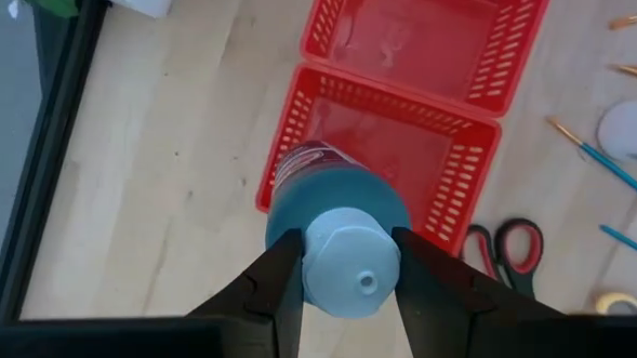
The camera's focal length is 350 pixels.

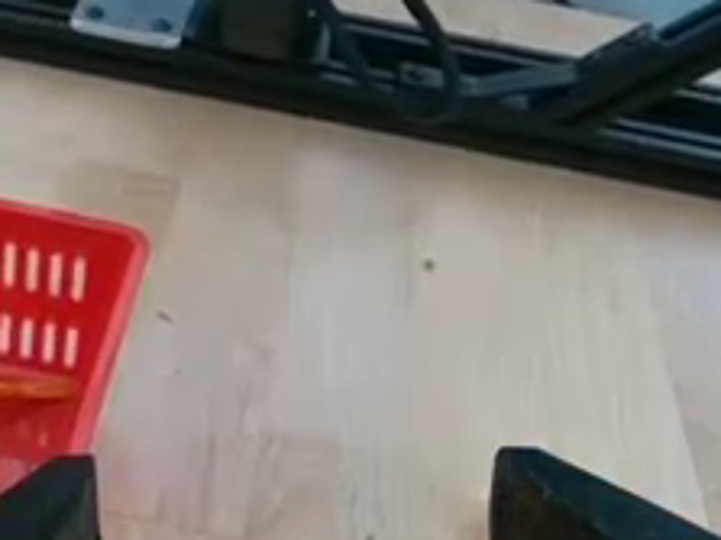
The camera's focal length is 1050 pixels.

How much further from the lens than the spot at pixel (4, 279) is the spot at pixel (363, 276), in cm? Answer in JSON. {"answer_cm": 10.0}
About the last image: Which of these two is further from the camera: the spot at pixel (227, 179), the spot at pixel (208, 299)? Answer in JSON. {"answer": "spot at pixel (227, 179)"}
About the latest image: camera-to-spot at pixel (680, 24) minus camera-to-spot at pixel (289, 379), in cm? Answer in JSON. {"answer_cm": 11.7}
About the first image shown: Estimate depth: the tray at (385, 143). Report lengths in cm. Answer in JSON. {"answer_cm": 30.9}
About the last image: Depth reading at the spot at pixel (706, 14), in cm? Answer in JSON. {"answer_cm": 45.8}
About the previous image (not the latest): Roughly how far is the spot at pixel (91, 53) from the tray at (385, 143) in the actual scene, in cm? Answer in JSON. {"answer_cm": 27.7}
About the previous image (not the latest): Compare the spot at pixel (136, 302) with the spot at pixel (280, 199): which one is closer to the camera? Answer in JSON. {"answer": "spot at pixel (280, 199)"}
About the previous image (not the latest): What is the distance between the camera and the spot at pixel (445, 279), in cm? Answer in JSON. {"answer_cm": 7.1}
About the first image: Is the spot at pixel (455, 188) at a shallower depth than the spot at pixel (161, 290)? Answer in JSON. {"answer": true}
